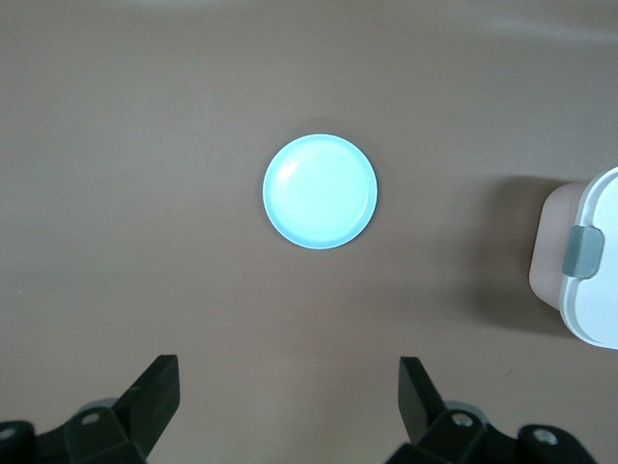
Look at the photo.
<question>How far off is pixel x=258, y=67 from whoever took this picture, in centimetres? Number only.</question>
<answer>61</answer>
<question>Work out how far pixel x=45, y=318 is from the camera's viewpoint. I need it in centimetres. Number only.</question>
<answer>67</answer>
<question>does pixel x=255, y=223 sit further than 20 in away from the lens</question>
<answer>yes</answer>
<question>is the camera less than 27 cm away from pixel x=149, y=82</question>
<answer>no</answer>
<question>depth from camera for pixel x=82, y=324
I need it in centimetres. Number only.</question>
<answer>67</answer>
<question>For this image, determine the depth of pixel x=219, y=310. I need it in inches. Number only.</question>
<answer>26</answer>
